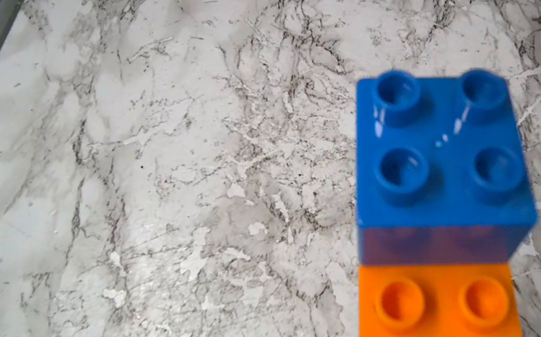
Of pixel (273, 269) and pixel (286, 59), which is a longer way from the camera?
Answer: pixel (286, 59)
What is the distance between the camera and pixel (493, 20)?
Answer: 11.2 inches
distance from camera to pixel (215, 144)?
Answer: 10.7 inches
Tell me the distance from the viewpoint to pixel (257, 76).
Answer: 11.6 inches
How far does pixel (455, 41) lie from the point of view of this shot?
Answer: 11.0 inches
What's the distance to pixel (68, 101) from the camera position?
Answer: 12.3 inches
